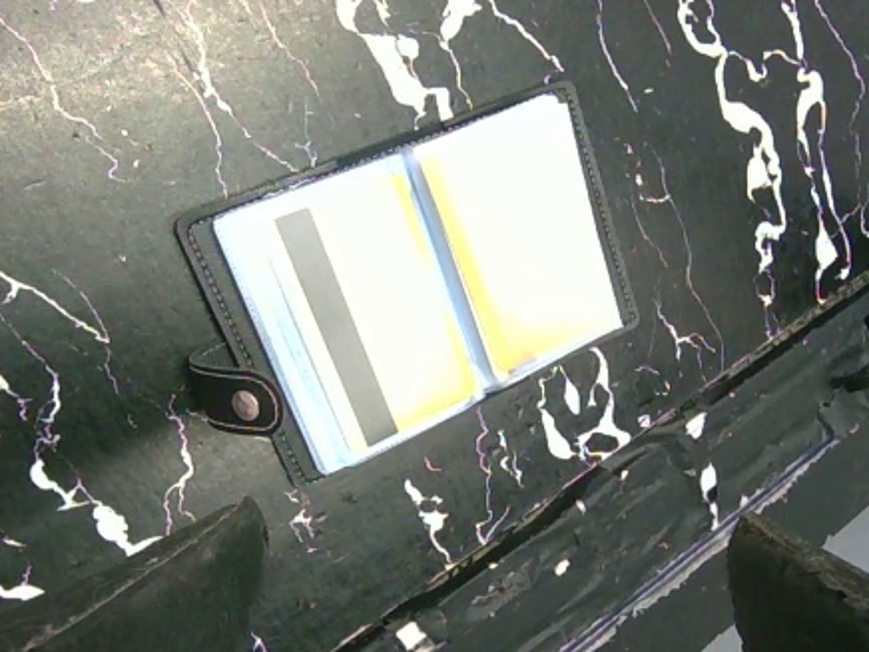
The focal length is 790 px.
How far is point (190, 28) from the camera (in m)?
0.240
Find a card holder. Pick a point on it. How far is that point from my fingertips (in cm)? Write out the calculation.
Where the fingertips would meet: at (492, 519), depth ≈ 14.9 cm
Card holder: at (393, 284), depth ≈ 27.8 cm
Ahead = object depth − fingertip depth = 27.8 − 14.9 = 12.9 cm
Right of the fingertips ≈ -3.7 cm
Down from the fingertips ≈ -6.7 cm
Straight-line distance = √(ahead² + right² + down²) = √(12.9² + (-3.7)² + (-6.7)²) = 15.0 cm
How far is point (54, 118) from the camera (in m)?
0.228
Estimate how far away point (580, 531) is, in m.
0.358
